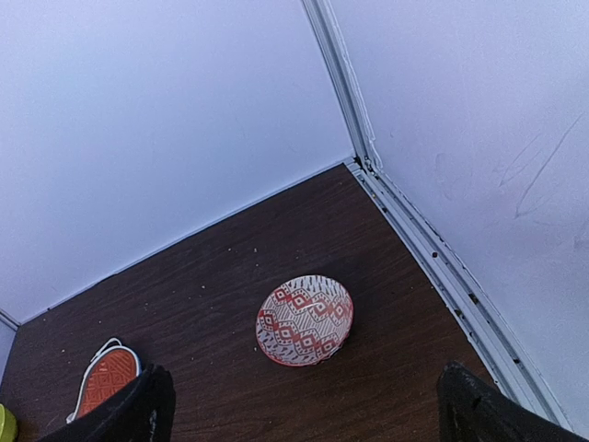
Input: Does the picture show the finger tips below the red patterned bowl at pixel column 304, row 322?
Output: Yes.
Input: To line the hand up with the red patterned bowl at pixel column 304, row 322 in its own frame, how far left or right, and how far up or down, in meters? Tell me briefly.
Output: Move the gripper 0.004 m right and 0.188 m down.
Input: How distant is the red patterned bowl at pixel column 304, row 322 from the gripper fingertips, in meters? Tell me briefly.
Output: My estimate: 0.303 m.
